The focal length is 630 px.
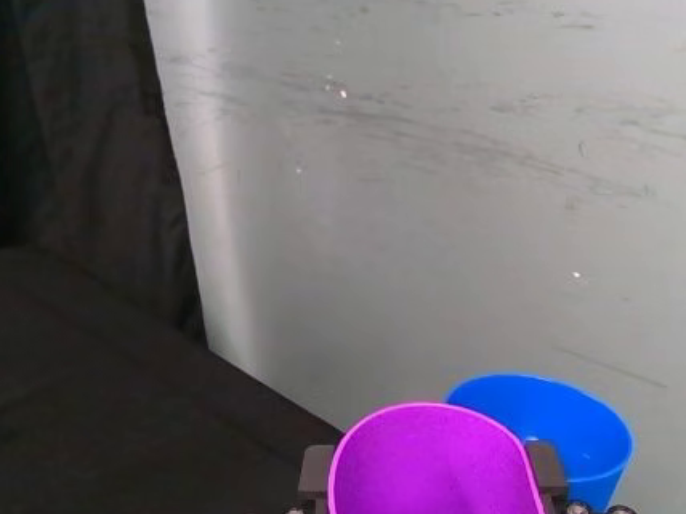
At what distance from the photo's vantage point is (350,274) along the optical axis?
0.870m

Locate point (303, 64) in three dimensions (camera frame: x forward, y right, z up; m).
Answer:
(0.806, -0.049, 0.244)

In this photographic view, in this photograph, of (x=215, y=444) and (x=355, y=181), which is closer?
(x=215, y=444)

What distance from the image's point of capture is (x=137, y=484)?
43.5cm

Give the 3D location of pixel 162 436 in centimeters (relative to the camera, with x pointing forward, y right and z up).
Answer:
(47.9, -13.4, -13.4)

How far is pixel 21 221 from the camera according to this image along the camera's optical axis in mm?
848

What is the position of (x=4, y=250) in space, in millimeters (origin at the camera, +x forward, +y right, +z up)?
(807, -420, 8)

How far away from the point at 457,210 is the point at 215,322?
625mm

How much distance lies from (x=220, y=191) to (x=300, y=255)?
0.189m

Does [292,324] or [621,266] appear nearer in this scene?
[621,266]

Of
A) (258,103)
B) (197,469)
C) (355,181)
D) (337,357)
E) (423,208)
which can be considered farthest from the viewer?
(337,357)

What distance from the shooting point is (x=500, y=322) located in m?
0.715

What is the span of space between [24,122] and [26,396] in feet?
1.401

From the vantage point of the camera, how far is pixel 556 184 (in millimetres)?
612

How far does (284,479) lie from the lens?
0.433 meters

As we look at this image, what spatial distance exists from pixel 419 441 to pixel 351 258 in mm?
701

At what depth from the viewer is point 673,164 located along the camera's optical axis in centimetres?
52.9

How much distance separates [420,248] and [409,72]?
20.7 cm

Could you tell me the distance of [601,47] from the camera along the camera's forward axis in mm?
543

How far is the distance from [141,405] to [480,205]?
15.56 inches

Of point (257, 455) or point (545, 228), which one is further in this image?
point (545, 228)

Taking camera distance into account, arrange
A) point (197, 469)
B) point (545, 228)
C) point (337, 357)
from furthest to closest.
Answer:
point (337, 357)
point (545, 228)
point (197, 469)

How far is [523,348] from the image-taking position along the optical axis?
0.703m
